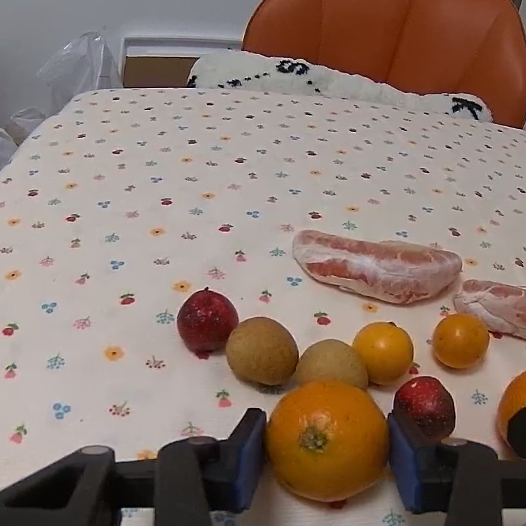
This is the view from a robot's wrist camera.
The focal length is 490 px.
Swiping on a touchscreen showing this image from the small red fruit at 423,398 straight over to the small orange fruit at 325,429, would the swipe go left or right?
left
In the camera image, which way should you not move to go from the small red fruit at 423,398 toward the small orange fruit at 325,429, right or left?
right
